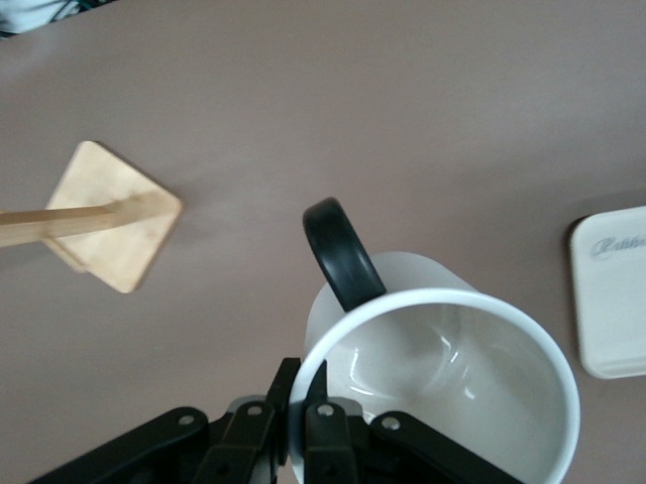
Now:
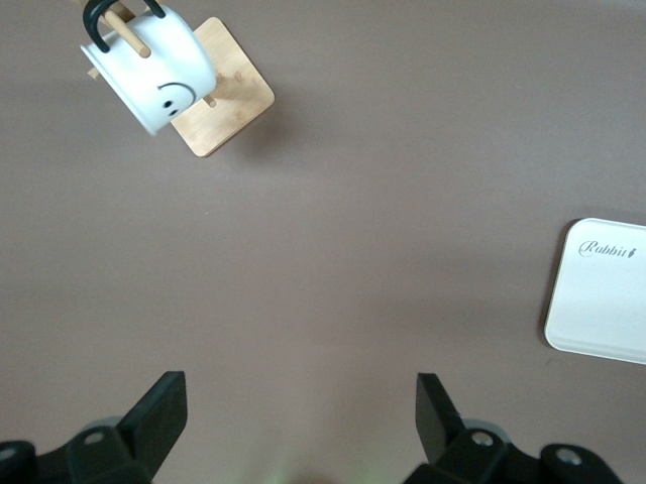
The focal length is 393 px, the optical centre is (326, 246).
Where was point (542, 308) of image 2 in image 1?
[571, 333]
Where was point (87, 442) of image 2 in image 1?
on the gripper
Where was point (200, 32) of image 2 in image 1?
[77, 162]
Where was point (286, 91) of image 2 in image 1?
[191, 191]
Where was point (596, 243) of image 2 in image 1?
[611, 240]
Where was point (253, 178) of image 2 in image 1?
[192, 296]
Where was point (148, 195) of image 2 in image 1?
[91, 348]
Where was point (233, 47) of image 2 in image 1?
[117, 165]
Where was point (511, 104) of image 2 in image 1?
[450, 114]
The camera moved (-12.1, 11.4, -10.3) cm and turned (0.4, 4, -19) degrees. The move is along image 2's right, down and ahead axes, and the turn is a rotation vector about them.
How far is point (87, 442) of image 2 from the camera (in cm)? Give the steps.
In image 1: it moves with the camera, so can't triangulate
Depth by eye: about 10.3 cm
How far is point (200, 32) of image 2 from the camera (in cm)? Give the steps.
In image 1: (77, 162)
Lens distortion: small
Corrected for the turn = (77, 162) rotated by (-0.4, -4, 19) degrees = (81, 77)
Disparity in x = 81 - 200 = -119 px
Pixels from centre = 81 - 326 = -245 px
Depth = (focal length * move right - pixels from centre * move ahead) / disparity = (393 * (-12.1) - (-245) * (-10.3)) / (-119) = (-4755.3 - 2523.5) / (-119) = -7278.8 / (-119) = 61.2 cm
